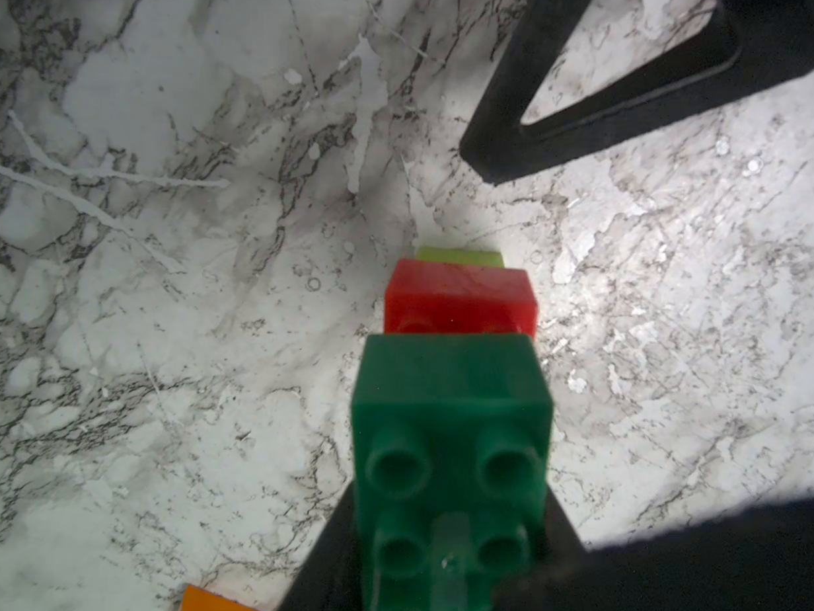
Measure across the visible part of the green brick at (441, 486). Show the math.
Actual size ≈ 2.9 cm
Edge pixels: (355, 486), (545, 486)
Apparent size = 545 − 355 = 190 px
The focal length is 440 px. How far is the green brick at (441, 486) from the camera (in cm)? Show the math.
Depth = focal length × actual size ÷ apparent size = 440 × 2.9 ÷ 190 = 6.7 cm
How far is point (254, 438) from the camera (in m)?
0.192
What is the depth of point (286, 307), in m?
0.170
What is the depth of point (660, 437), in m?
0.185
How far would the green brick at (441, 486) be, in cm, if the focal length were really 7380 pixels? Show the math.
Depth = focal length × actual size ÷ apparent size = 7380 × 2.9 ÷ 190 = 112.6 cm
